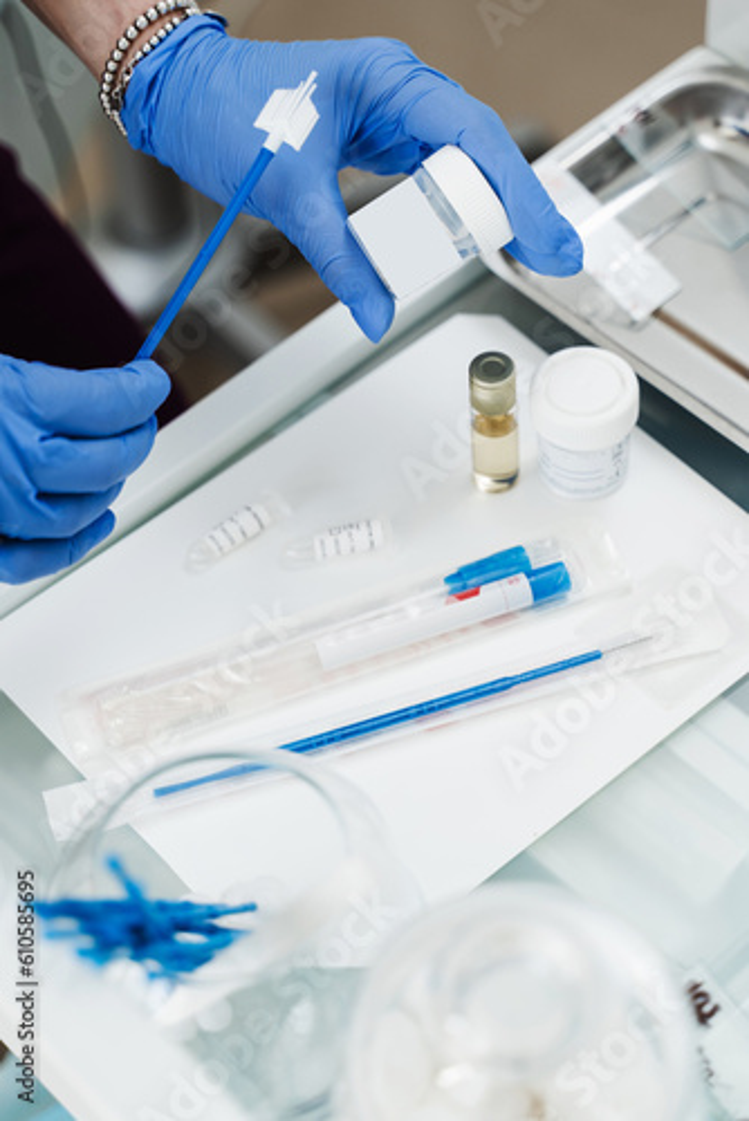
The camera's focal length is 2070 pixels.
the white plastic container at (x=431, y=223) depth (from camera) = 72.5 cm.
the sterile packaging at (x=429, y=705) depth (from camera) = 73.2 cm.
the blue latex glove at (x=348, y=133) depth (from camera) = 79.5 cm.
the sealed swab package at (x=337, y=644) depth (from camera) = 74.6 cm.
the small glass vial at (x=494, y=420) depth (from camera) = 76.5 cm.
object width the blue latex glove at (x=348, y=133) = 8.2 cm.
